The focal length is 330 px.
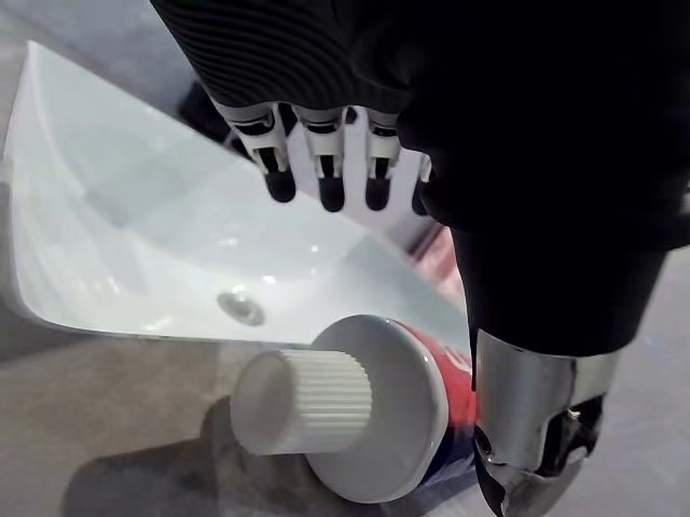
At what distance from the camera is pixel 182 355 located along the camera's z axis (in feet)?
0.317

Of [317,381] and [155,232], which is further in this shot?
[155,232]

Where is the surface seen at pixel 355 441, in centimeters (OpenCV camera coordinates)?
(0.0, 3.9, 7.3)

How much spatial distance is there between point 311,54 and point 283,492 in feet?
0.304

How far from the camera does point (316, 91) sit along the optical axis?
0.074 metres

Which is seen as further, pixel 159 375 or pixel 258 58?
pixel 159 375

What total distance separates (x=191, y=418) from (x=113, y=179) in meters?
0.287

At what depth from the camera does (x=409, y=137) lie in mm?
57

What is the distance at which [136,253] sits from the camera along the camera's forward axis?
29.4 centimetres

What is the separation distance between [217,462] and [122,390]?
0.030 metres

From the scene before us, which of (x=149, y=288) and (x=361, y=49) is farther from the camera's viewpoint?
(x=149, y=288)

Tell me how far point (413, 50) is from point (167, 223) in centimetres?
33.8

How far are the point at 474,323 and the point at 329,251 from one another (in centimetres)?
44.2

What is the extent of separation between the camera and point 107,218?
28.6 cm

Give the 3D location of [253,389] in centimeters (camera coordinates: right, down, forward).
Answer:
(-2.4, 2.8, 7.7)

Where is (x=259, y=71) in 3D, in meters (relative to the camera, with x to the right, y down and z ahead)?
(-0.020, -0.042, 0.069)

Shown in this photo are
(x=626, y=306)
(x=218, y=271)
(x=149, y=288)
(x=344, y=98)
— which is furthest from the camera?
(x=218, y=271)

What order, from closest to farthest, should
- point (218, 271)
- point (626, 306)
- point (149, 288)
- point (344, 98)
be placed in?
1. point (626, 306)
2. point (344, 98)
3. point (149, 288)
4. point (218, 271)

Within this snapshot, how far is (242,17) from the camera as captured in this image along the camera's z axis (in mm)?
56

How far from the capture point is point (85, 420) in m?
0.069

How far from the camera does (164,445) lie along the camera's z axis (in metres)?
0.066

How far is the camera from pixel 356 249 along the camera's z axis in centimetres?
54.6

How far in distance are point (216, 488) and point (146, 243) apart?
1.014ft
